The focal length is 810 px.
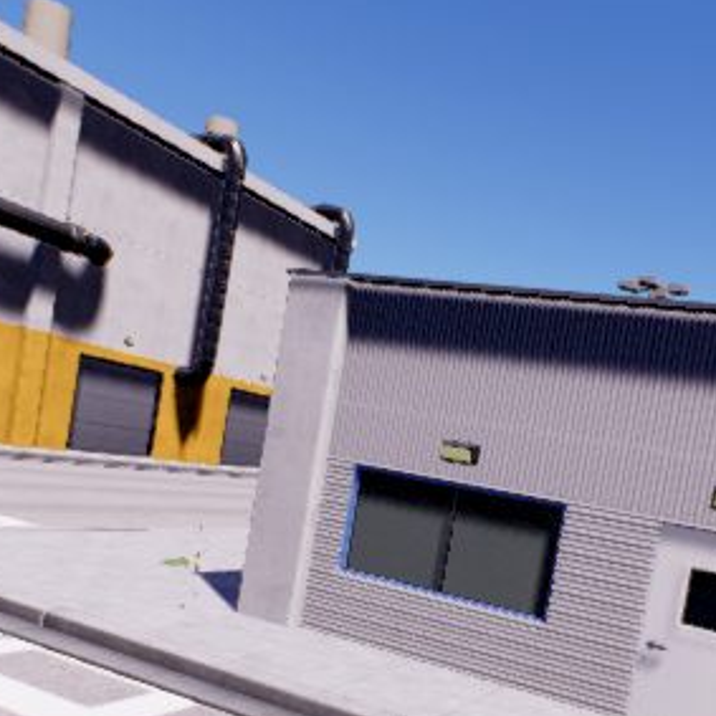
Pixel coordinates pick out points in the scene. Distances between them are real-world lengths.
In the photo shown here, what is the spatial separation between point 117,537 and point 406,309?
884 centimetres

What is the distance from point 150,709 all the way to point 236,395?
1623 inches

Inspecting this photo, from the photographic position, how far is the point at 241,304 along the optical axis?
159 feet

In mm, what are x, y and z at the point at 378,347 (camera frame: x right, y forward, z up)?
(339, 11404, 73)

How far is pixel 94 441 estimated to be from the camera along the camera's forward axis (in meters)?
41.0

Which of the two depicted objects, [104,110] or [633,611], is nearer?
[633,611]

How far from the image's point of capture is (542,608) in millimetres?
9583

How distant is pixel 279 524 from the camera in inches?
452

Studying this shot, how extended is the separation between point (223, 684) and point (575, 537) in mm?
4410

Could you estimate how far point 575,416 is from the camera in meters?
9.72

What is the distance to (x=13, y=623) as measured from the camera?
404 inches

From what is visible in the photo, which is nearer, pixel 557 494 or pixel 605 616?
pixel 605 616

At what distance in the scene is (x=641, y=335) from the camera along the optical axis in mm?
9485

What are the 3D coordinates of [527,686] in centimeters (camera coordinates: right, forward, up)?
(210, 935, -409)

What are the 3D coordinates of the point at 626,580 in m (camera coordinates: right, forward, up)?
(3.19, 8.98, -2.63)

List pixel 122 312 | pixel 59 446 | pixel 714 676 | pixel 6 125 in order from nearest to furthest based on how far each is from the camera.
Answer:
pixel 714 676, pixel 6 125, pixel 59 446, pixel 122 312

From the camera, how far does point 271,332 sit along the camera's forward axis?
50.7m

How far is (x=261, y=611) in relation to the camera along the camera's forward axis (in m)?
11.4

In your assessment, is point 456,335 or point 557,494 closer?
point 557,494

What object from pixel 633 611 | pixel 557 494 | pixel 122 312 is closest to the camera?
pixel 633 611

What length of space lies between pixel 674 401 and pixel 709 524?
1.51m

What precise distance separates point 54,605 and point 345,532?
375cm

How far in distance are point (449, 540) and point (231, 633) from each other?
3059 millimetres
